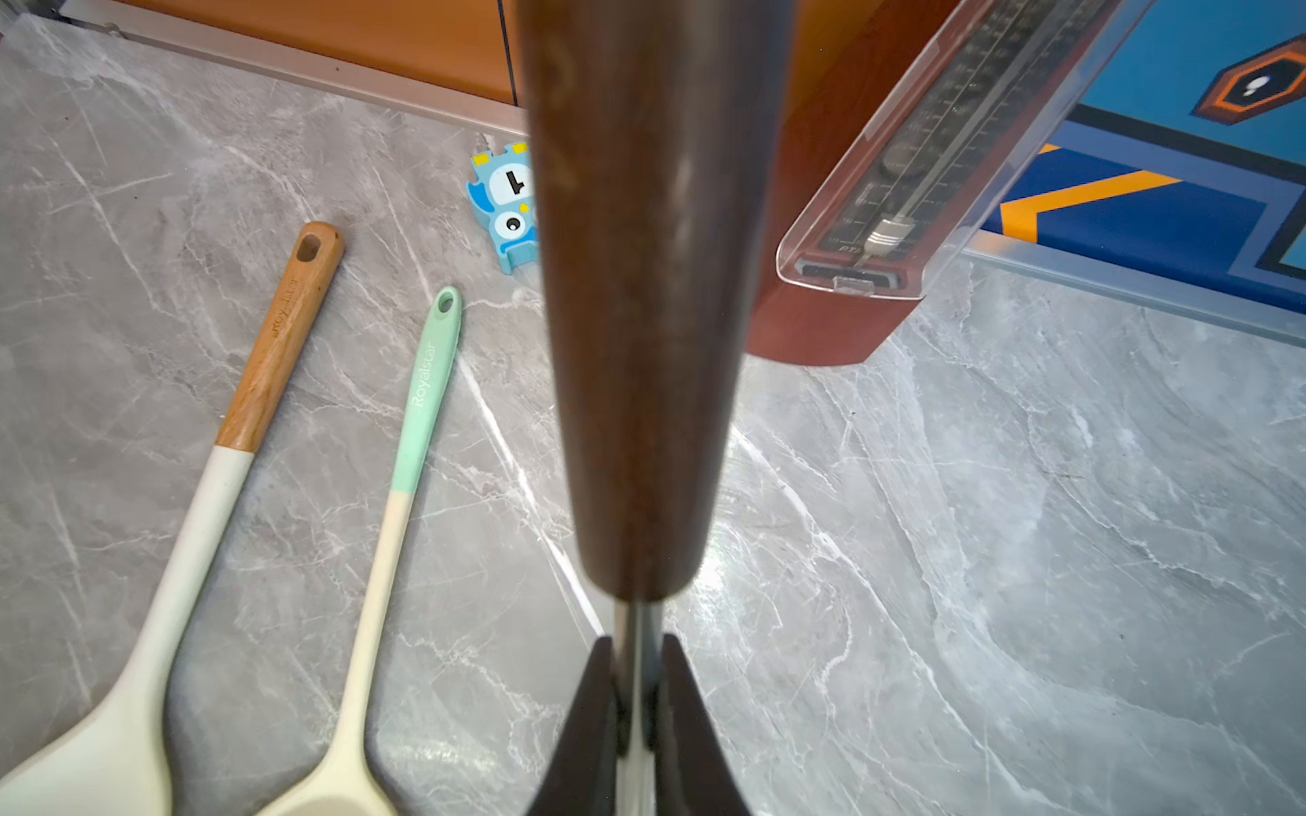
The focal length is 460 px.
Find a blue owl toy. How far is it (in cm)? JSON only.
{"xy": [500, 194], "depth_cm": 27.4}
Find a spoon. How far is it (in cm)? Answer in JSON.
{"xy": [342, 766], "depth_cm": 20.3}
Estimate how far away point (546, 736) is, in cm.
22.0
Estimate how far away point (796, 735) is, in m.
0.232
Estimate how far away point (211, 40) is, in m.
0.310
